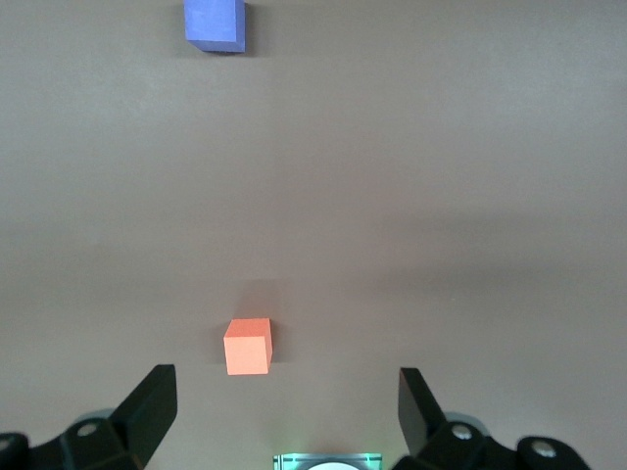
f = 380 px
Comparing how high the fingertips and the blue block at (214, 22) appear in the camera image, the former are lower.
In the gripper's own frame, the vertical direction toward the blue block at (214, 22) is up.
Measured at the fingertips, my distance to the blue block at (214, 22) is 43 centimetres.
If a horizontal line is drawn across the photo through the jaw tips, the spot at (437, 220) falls above it.
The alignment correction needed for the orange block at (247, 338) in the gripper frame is 9 centimetres to the left and 13 centimetres down.
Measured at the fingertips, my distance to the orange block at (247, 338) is 41 centimetres.
